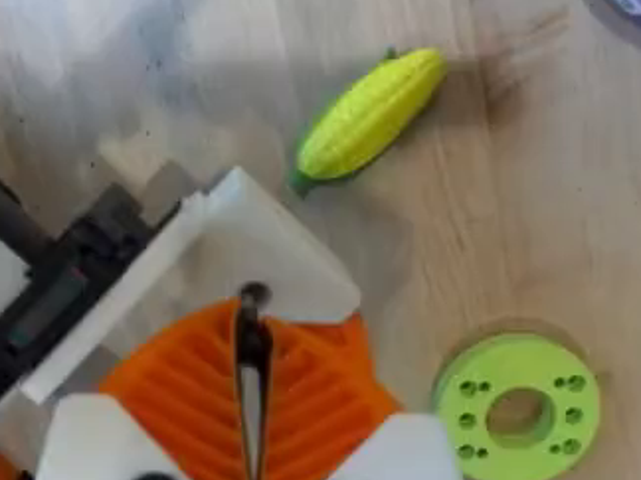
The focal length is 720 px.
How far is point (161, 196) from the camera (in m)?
0.39
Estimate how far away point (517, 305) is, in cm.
39.9
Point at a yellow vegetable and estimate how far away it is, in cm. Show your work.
Location: (365, 121)
Edges: (296, 189), (436, 49)
Size in pixels = sqrt((436 - 296)^2 + (189 - 49)^2) = 198 px
Physical size: about 9.2 cm
Depth = focal length * physical size / size in pixels = 720 * 9.2 / 198 = 33.5 cm
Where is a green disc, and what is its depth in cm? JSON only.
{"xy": [517, 366], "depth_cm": 38.9}
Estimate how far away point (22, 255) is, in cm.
22.4
